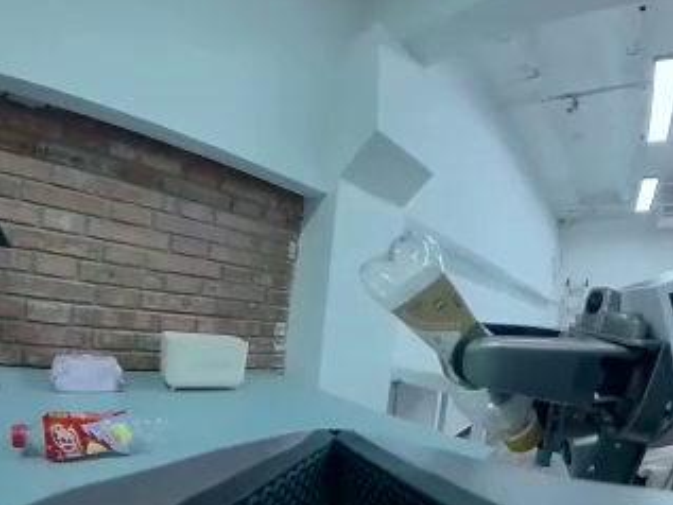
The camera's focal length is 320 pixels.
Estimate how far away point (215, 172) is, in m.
0.968
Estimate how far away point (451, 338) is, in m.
0.166
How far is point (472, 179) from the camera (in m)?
2.126
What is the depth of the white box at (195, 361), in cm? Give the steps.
True size ≈ 20.2 cm
Opposite edges: (162, 359), (245, 365)
Apparent size = √((245 - 162)² + (365 - 359)²) = 83 px
Depth = focal length · true size / apparent size = 320 · 20.2 / 83 = 77.9 cm
